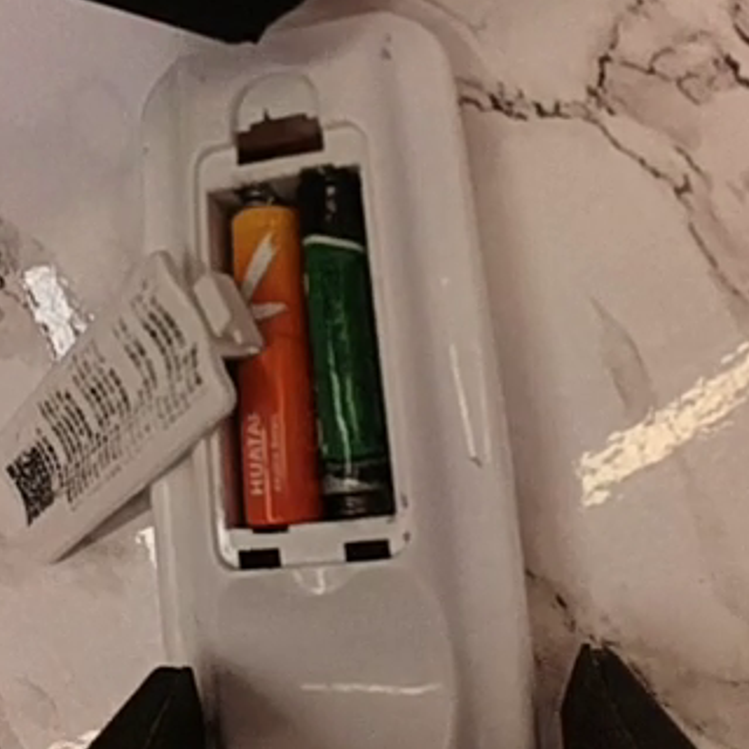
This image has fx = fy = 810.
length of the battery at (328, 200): 4.5 cm
